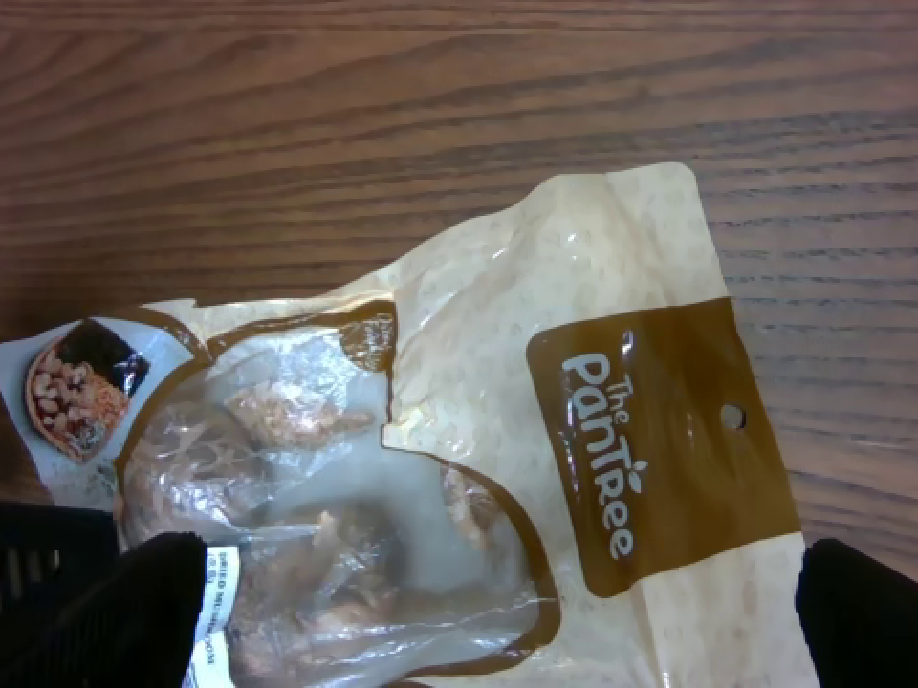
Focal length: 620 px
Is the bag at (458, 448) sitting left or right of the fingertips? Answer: left
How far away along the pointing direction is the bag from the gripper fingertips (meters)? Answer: around 0.068 metres
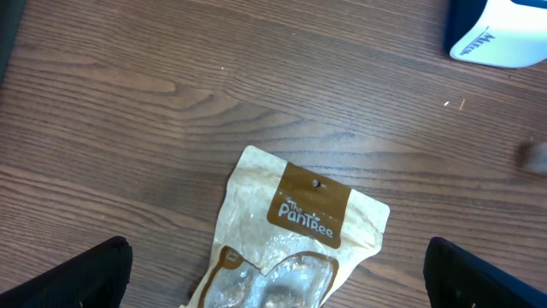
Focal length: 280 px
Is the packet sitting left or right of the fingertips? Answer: right
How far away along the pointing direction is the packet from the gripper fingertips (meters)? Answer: around 0.139 metres
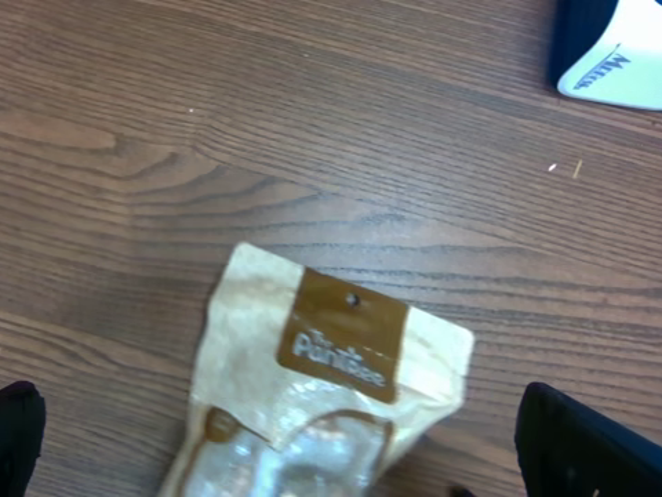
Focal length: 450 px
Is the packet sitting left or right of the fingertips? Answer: right
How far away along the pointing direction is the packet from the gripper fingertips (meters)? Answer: around 0.138 metres
